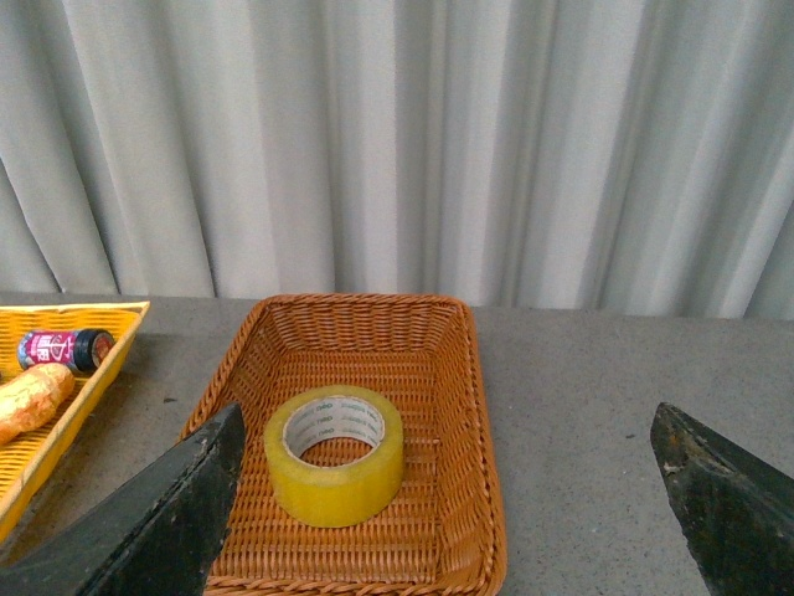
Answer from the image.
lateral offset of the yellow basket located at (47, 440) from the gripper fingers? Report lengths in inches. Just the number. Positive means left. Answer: +11.7
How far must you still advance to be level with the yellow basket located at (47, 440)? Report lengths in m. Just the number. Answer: 0.217
